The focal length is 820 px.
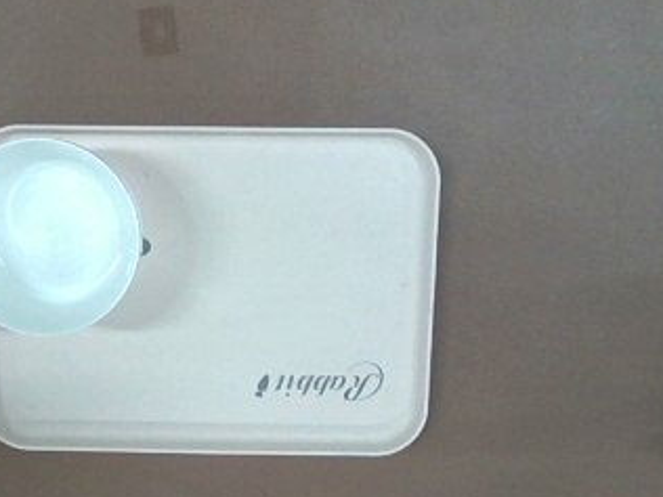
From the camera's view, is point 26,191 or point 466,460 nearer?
point 26,191

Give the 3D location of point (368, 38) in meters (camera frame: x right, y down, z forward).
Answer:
(0.022, -0.134, 0.536)

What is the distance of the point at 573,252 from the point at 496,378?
99 millimetres

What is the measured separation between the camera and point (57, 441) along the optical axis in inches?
21.27

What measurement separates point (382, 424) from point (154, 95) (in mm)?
270

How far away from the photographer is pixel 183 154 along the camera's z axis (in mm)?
528

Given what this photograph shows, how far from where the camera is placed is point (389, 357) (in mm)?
560

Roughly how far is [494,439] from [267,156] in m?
0.250

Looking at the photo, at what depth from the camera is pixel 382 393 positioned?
56.2 cm

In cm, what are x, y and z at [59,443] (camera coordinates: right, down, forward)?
(-18.8, 13.6, 54.1)

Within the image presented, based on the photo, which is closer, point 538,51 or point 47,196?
point 47,196

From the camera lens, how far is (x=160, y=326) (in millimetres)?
540

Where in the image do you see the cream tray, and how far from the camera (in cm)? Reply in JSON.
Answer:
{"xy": [315, 296], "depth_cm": 54.9}

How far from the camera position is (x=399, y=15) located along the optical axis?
21.13 inches

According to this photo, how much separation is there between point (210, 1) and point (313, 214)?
0.501ft

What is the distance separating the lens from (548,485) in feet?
1.921

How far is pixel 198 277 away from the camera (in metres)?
0.539
